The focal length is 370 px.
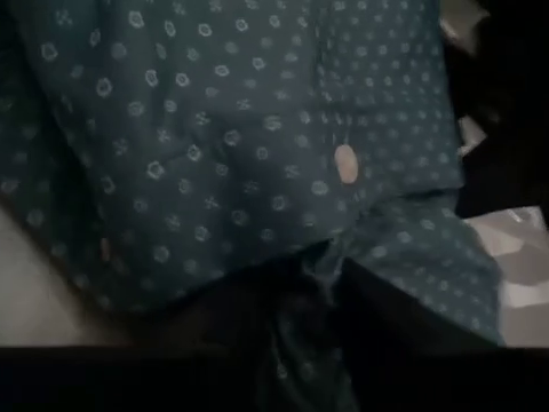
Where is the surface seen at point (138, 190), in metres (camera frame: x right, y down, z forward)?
(-0.029, -0.003, 0.079)

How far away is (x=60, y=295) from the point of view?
0.269 ft

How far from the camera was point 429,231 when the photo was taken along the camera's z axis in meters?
0.116

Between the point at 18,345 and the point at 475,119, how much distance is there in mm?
181

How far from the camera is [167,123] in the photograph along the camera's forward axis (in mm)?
82

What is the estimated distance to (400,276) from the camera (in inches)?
4.29

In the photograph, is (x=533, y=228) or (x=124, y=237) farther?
(x=533, y=228)

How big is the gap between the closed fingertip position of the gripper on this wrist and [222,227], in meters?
0.035

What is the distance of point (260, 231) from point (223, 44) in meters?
0.046

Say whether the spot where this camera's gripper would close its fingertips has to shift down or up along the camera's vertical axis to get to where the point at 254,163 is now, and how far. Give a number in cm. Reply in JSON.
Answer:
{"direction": "up", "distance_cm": 3.0}

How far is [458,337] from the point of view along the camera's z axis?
0.202 feet

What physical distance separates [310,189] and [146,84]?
4.3 centimetres

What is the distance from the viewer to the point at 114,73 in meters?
0.077

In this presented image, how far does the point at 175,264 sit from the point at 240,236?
16 millimetres

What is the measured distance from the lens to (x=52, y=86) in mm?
78

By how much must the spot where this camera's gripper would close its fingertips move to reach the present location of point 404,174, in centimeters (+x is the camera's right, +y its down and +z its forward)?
(3.4, -3.1, 1.6)

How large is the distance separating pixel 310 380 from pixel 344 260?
3.1 centimetres

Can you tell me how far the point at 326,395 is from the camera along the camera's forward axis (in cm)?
9.0

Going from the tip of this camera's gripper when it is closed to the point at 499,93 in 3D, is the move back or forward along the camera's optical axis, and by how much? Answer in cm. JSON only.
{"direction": "forward", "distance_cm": 4.5}

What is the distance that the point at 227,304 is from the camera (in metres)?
0.072

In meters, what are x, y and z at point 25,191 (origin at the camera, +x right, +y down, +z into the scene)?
(-0.057, -0.003, 0.083)

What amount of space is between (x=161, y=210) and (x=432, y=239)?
8.2 cm

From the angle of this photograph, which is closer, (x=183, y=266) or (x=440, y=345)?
(x=440, y=345)

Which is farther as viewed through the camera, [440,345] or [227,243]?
[227,243]

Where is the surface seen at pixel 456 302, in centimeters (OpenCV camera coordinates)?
(5.7, 3.0, 11.5)

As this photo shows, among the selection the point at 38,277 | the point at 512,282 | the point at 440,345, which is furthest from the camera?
the point at 512,282

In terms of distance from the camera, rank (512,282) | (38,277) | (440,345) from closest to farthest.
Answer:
(440,345) → (38,277) → (512,282)
